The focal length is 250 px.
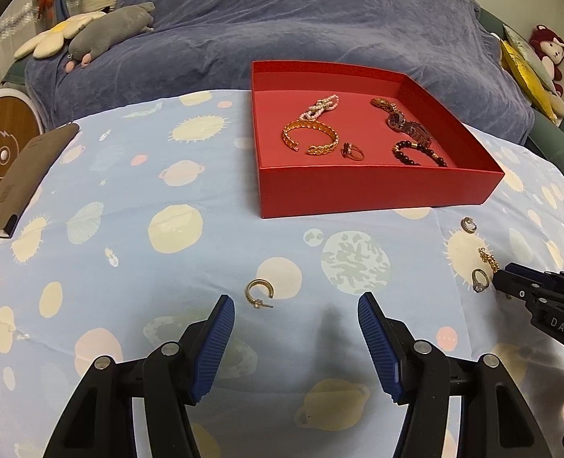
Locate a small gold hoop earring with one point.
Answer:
[259,292]

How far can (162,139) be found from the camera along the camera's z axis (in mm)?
248

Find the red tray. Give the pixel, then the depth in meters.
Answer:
(376, 193), 0.178 meters

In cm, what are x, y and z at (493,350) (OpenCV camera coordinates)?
(16.2, 9.3, 12.3)

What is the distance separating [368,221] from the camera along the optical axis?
0.189 meters

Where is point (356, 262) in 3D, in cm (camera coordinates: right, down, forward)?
(5.2, 2.3, 16.8)

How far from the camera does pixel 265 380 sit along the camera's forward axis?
0.121 meters

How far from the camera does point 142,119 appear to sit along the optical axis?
276 mm

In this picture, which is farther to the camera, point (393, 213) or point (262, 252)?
point (393, 213)

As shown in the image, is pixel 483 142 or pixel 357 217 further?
pixel 483 142

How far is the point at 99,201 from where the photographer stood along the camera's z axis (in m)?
0.193

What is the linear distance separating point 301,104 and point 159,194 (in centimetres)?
21.2

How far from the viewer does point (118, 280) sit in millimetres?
151

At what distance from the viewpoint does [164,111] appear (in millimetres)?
286

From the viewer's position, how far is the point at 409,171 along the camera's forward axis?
16.0 centimetres

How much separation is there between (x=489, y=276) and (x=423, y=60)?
0.845m

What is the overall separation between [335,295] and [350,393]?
0.064m

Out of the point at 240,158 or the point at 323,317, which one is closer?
the point at 323,317

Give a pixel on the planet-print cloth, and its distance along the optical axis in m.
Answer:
[175, 209], 0.190 m

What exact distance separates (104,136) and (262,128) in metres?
0.222
